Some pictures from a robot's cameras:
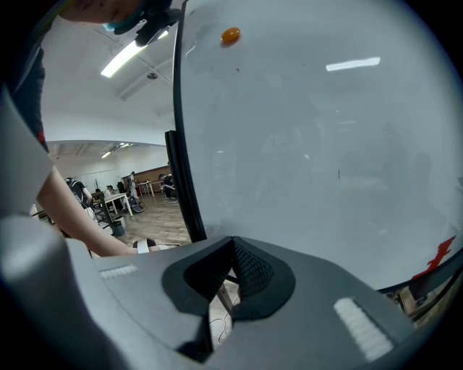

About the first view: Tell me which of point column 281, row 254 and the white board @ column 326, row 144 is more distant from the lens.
The white board @ column 326, row 144.
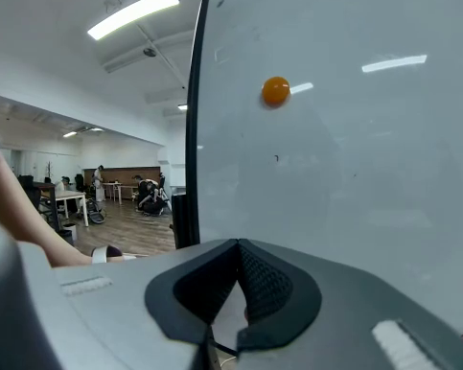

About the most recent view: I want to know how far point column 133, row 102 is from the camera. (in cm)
Around 315.9 cm.
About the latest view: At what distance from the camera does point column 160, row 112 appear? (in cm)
Around 423.2 cm.
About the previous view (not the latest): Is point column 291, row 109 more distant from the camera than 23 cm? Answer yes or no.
No.
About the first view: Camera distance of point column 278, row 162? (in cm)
Around 12.0 cm.
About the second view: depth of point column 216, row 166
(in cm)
Around 18.5 cm.
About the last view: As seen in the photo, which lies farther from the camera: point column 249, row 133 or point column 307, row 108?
Point column 249, row 133.
